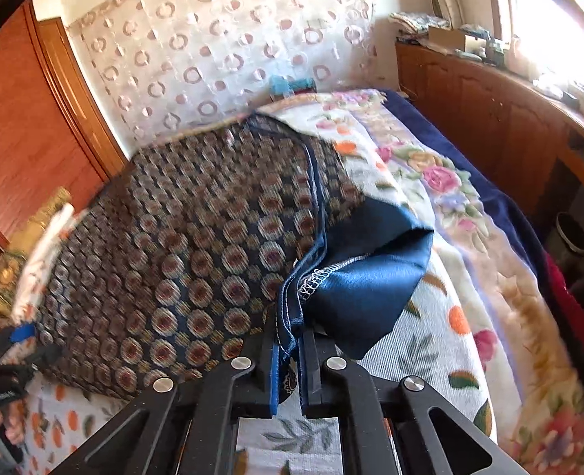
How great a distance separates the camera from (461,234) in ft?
1.706

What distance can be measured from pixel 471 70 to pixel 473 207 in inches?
36.68

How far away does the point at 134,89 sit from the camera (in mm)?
1522

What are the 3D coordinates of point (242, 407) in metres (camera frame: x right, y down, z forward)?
(-0.014, 0.049, 0.061)

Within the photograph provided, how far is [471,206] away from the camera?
1.854ft

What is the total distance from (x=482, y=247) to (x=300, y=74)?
69.10 inches

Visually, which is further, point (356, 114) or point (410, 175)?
point (356, 114)

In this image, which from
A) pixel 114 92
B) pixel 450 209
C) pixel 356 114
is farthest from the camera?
pixel 114 92

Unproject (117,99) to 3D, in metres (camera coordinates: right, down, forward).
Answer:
(-1.444, -1.182, 1.537)

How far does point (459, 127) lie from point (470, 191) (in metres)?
0.849

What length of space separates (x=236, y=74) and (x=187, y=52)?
42.8 centimetres

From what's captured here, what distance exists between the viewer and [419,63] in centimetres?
126.8

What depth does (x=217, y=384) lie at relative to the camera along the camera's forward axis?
0.211 ft

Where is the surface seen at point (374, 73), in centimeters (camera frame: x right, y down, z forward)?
(64.4, -127.8, 162.1)

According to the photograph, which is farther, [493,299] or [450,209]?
[450,209]

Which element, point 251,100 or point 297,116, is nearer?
point 297,116

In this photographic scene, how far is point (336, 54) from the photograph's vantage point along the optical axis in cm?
152.3

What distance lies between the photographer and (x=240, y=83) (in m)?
1.674

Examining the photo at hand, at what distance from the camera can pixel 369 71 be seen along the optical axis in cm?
160.8

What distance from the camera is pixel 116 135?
178.0 cm

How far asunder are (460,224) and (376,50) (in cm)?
169.5

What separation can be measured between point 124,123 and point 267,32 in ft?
4.596

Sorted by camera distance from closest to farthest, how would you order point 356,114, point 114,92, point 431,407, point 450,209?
1. point 431,407
2. point 450,209
3. point 356,114
4. point 114,92
